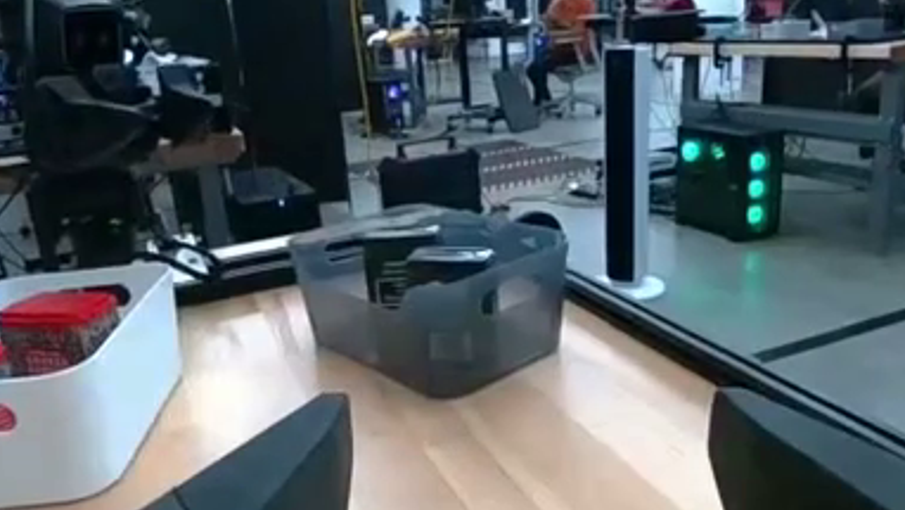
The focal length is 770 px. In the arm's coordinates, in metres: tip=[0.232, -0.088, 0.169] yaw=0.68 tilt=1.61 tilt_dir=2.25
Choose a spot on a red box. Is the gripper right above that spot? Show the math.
Red box: at (60, 323)
Going straight down, the gripper lands: below the picture
Error right in the picture: about -0.262 m
Error up in the picture: about 0.346 m
Picture right, in the arm's axes = (cos(yaw), sin(yaw)) = (cos(0.68), sin(0.68)) = (0.778, 0.629)
Picture up, in the arm's axes = (-sin(yaw), cos(yaw)) = (-0.629, 0.778)
Move = error right * picture right + error up * picture up = -0.262 * (0.778, 0.629) + 0.346 * (-0.629, 0.778) = (-0.421, 0.104) m
Target = tip + move = (0.232, -0.088) + (-0.421, 0.104) = (-0.189, 0.016) m
Distance to move = sqrt((-0.421)^2 + 0.104^2) = 0.434 m
Lined up (within 0.02 m)? 0.434 >= 0.02, so no
